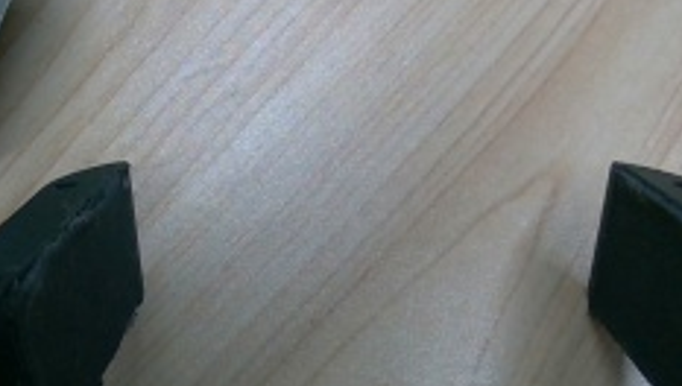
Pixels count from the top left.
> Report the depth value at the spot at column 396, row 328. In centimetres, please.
About 10.1 centimetres.
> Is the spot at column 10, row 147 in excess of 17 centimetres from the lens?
No.
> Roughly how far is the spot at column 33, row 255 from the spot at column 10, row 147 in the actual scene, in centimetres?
It's about 5.5 centimetres.
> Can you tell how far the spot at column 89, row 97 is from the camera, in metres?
That's 0.119 metres.
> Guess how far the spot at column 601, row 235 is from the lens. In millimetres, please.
Depth: 88 millimetres.
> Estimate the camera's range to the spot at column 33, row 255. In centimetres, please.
Around 6.7 centimetres.
